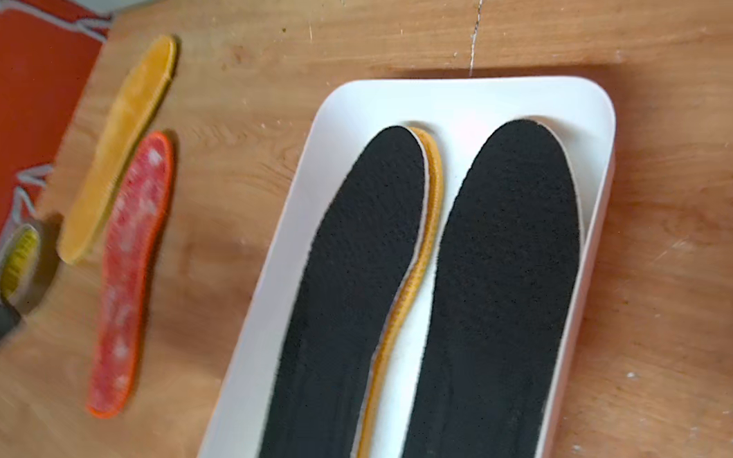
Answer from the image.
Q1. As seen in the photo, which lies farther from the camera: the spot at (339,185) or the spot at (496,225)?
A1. spot at (339,185)

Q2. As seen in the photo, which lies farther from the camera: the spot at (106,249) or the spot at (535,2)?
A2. spot at (106,249)

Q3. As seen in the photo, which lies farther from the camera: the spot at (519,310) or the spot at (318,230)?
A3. spot at (318,230)

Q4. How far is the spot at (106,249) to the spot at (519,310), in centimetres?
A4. 41.6

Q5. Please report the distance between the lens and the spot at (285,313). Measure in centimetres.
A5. 31.3

